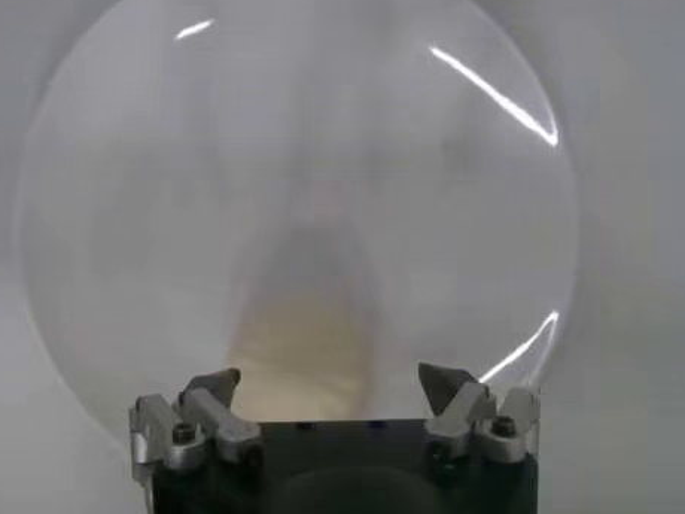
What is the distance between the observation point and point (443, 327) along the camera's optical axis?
0.999 feet

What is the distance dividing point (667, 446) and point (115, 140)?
39.3cm

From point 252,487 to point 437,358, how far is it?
0.610 ft

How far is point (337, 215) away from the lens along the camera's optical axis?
0.301 meters

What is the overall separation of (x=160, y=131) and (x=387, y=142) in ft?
0.448

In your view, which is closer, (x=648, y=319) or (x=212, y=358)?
(x=212, y=358)

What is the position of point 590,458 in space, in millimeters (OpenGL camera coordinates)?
(158, -128, -315)

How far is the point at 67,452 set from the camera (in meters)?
0.276

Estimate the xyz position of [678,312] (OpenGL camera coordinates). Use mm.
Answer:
(219, -36, -328)

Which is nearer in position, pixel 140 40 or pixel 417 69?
pixel 140 40

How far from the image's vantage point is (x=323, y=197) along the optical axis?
0.300m

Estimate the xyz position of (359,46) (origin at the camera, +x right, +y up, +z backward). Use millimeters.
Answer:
(10, 127, -302)

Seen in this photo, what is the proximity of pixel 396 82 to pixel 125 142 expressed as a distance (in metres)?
0.166

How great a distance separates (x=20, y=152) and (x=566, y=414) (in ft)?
1.224

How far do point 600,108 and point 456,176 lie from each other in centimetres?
11.0

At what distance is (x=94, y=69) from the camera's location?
266 millimetres

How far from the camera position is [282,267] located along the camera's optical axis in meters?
0.295

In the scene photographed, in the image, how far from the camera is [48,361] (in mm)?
260

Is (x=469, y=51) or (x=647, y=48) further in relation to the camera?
(x=647, y=48)

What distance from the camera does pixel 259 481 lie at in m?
0.139

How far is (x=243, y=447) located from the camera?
148mm
